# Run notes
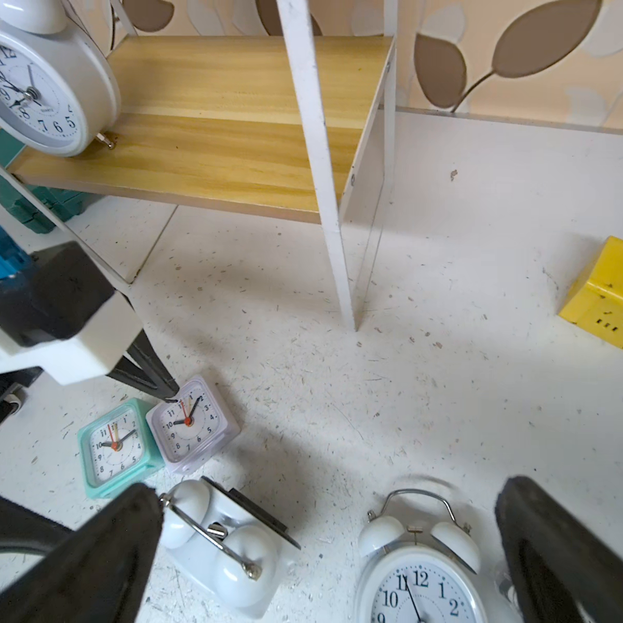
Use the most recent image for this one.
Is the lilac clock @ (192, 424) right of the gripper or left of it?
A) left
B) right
A
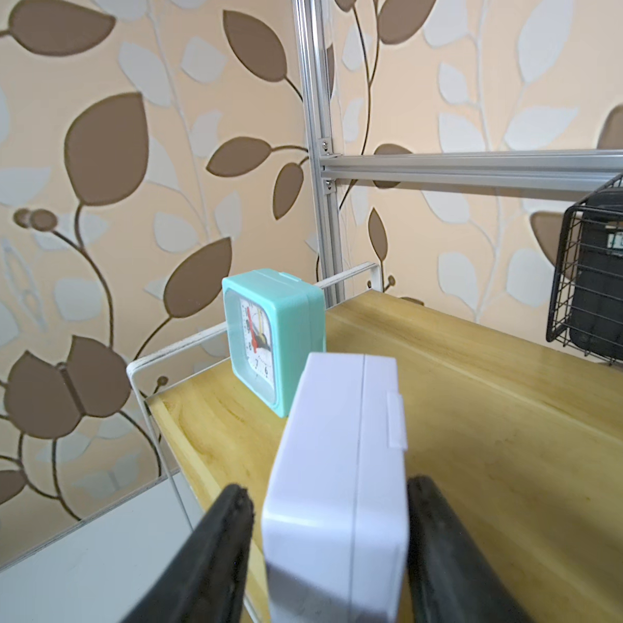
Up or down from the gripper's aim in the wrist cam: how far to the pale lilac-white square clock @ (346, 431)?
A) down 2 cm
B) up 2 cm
B
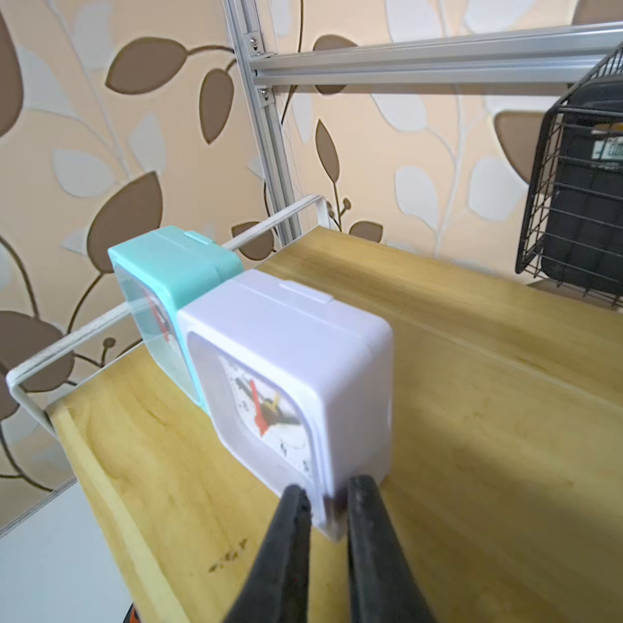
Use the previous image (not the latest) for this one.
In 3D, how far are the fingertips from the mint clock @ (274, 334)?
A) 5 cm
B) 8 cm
B
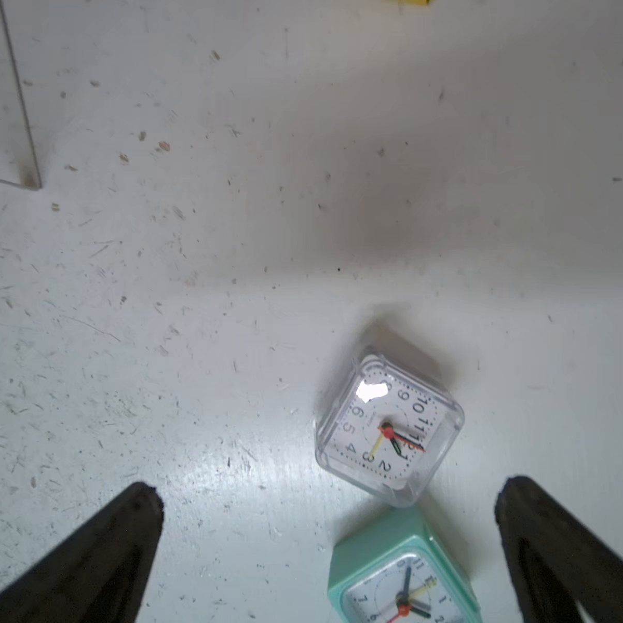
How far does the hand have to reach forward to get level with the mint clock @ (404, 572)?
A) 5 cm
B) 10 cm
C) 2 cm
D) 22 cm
A
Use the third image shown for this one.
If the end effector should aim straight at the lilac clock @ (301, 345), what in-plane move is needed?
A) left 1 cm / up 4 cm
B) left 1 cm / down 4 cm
A
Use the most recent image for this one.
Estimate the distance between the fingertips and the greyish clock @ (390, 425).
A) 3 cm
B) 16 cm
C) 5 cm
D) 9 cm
D
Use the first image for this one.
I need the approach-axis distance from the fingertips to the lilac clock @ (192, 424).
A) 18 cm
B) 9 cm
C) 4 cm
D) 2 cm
A
